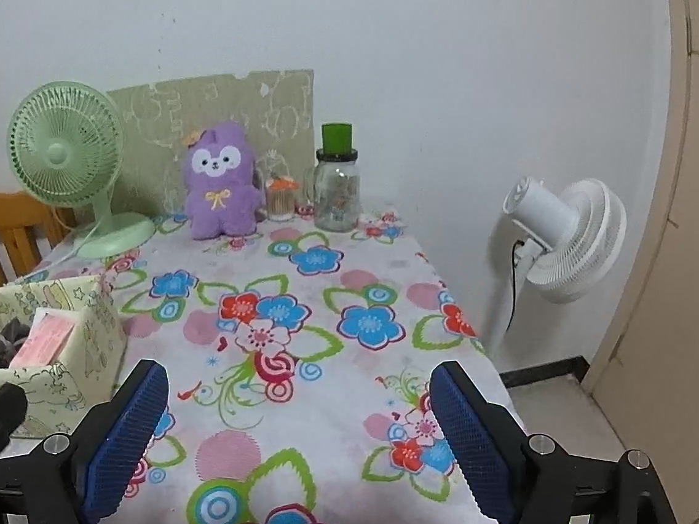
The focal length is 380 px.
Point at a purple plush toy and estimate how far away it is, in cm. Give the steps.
Pixel: (219, 184)
Edges: (184, 182), (254, 178)
Size in the image = sqrt((254 - 184)^2 + (182 - 178)^2) = 70 px
True size: about 13.1 cm
Distance = focal length * true size / size in the image = 380 * 13.1 / 70 = 71.1 cm
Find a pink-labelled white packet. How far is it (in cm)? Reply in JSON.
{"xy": [46, 341], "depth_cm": 31.1}
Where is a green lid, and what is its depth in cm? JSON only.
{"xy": [337, 139], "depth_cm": 61.0}
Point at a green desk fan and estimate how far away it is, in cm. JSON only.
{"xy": [67, 157], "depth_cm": 49.9}
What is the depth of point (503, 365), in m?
1.11
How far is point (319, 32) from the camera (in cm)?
63.4
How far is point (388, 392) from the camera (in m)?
0.35
